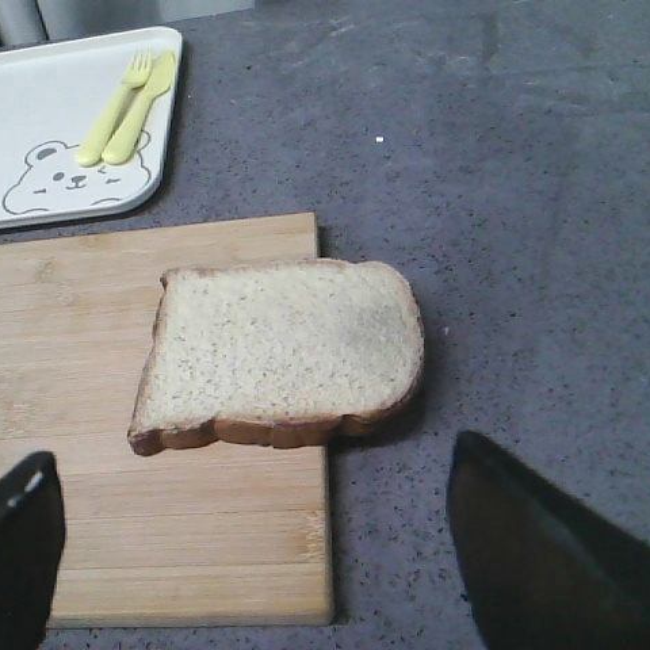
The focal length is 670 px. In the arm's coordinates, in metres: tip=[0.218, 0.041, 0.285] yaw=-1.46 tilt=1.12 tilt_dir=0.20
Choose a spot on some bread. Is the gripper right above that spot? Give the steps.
Bread: pixel (279, 354)
Going straight down, the gripper lands: below the picture
Gap right in the picture ~ -0.019 m
Gap up in the picture ~ 0.149 m
Picture right, in the arm's axes = (cos(yaw), sin(yaw)) = (cos(-1.46), sin(-1.46)) = (0.111, -0.994)
Picture up, in the arm's axes = (-sin(yaw), cos(yaw)) = (0.994, 0.111)
Move = gap right * picture right + gap up * picture up = -0.019 * (0.111, -0.994) + 0.149 * (0.994, 0.111) = (0.146, 0.035) m
Goal = tip + move = (0.218, 0.041) + (0.146, 0.035) = (0.364, 0.076) m
Distance to move = sqrt(0.146**2 + 0.035**2) = 0.150 m
Lined up (within 0.02 m)? 0.150 >= 0.02, so no
